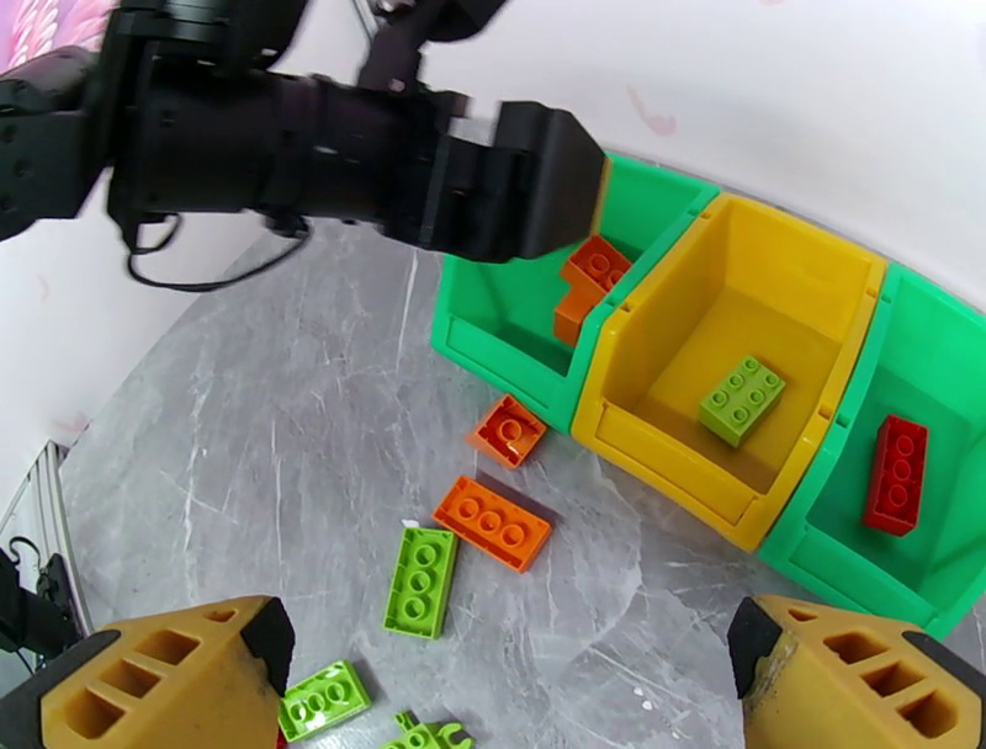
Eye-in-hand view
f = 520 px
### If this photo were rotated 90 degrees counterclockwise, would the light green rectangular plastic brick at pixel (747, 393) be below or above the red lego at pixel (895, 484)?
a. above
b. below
b.

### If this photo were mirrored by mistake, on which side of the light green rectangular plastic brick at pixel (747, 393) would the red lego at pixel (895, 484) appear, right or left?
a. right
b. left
b.

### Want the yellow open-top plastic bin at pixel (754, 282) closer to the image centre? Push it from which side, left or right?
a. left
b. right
b.

